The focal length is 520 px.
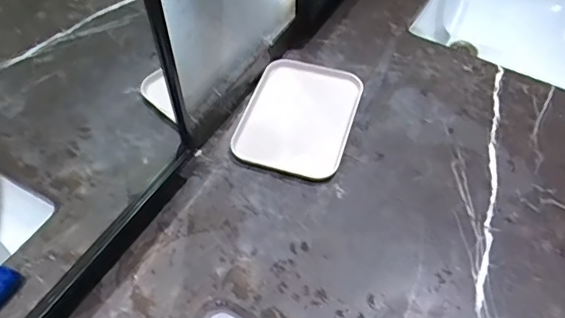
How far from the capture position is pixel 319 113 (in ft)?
2.45

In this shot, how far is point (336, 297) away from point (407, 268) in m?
0.09

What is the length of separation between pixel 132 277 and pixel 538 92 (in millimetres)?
624

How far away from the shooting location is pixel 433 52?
81.8 cm

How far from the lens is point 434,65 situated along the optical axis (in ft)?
2.63

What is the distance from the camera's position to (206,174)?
69.0cm

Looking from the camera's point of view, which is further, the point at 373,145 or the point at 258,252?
the point at 373,145

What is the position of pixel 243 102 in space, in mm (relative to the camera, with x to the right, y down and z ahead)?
(-58, -84, 770)

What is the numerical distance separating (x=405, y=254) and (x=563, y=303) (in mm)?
179

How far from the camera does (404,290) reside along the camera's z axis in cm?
59.3

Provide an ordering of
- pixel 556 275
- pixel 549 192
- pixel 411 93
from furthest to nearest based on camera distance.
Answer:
pixel 411 93, pixel 549 192, pixel 556 275

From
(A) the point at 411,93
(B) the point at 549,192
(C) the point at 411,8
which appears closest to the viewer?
(B) the point at 549,192

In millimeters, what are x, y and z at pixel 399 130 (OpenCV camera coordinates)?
(165, -40, 729)

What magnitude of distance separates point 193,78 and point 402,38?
14.98 inches

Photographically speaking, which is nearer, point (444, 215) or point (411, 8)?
point (444, 215)

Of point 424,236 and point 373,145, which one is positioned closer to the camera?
point 424,236

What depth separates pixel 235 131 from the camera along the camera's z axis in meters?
0.74

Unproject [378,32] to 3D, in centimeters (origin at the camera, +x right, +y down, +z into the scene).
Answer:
(15.9, -20.9, 85.3)

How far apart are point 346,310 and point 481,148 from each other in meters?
0.30

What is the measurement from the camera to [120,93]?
77.6 centimetres

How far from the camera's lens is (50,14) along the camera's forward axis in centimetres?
88.5

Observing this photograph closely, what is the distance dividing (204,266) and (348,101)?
313 mm

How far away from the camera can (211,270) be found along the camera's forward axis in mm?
607
